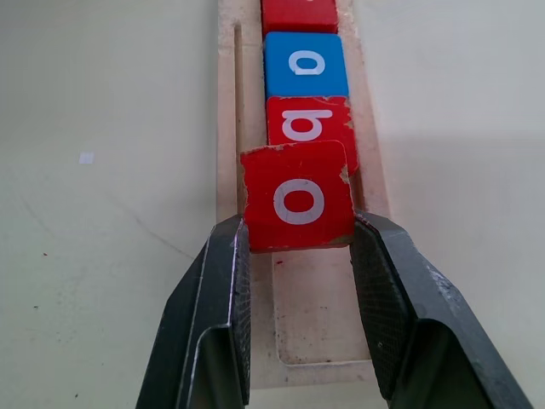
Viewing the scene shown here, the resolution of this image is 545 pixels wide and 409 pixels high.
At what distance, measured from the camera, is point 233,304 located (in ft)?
0.203

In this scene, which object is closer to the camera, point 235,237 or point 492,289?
point 235,237

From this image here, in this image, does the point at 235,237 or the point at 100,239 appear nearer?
the point at 235,237

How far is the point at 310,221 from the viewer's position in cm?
9.4

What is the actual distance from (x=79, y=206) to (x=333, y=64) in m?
0.111

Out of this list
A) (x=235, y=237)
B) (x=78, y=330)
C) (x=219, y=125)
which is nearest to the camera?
(x=235, y=237)

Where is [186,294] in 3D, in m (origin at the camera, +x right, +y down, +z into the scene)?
(-0.016, 0.017, 0.065)

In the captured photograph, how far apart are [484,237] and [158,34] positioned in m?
0.155

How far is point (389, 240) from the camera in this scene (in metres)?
0.074

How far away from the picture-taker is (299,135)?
12.2 centimetres

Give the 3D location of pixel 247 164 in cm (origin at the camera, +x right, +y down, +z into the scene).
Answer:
(-0.7, -1.2, 9.9)

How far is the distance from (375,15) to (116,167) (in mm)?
130

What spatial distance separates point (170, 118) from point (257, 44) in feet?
0.160

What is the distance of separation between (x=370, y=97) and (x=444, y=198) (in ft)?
0.161

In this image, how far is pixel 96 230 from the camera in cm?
11.8

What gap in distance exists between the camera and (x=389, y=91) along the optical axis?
13.7 cm

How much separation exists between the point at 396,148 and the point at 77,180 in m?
0.121

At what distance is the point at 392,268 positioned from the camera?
68 mm

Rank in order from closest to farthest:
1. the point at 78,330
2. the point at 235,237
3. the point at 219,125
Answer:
the point at 235,237
the point at 78,330
the point at 219,125

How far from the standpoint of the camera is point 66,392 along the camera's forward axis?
0.328 feet

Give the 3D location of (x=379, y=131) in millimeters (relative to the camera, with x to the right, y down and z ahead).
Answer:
(43, -28, 132)

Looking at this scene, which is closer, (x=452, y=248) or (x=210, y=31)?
(x=452, y=248)

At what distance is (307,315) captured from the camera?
10.7 centimetres
